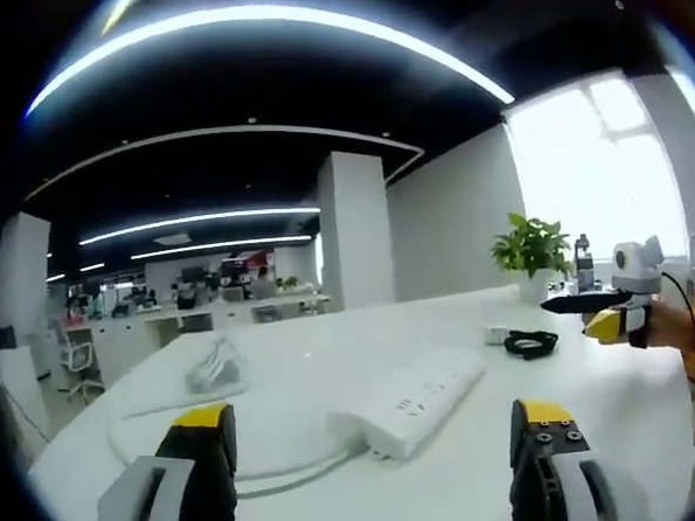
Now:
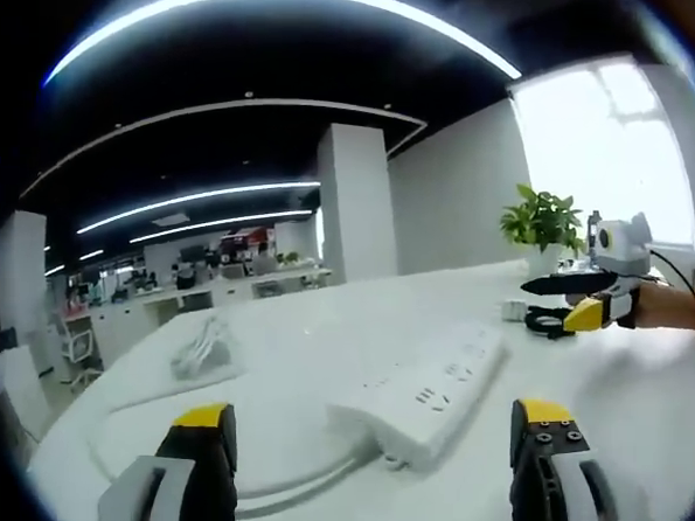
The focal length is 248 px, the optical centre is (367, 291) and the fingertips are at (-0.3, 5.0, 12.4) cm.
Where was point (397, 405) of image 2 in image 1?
[383, 411]
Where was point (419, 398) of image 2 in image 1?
[400, 406]
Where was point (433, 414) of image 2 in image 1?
[410, 418]
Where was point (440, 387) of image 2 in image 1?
[418, 398]
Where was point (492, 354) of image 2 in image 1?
[468, 373]
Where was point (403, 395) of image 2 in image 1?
[388, 404]
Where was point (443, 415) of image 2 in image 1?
[418, 419]
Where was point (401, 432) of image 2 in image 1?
[385, 432]
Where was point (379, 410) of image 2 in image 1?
[369, 415]
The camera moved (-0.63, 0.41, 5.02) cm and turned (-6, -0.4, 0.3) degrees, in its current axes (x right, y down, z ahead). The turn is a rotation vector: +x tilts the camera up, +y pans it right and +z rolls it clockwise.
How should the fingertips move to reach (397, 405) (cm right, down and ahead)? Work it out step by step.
In image 1: (383, 411)
Lens distortion: too large to triangulate
Depth by eye: about 16.7 cm
Right of the camera: about 2.2 cm
Down from the camera: about 8.3 cm
Offset = (right, down, depth) - fingertips = (2.2, 8.3, 16.7) - (-0.3, 5.0, 12.4) = (2.5, 3.3, 4.3) cm
Is that point where the fingertips would close? no
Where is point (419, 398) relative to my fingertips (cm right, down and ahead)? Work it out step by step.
In image 1: (400, 406)
Lens distortion: too large to triangulate
Depth by eye: about 17.2 cm
Right of the camera: about 4.0 cm
Down from the camera: about 8.1 cm
Offset = (right, down, depth) - fingertips = (4.0, 8.1, 17.2) - (-0.3, 5.0, 12.4) = (4.3, 3.1, 4.8) cm
Is that point where the fingertips would close? no
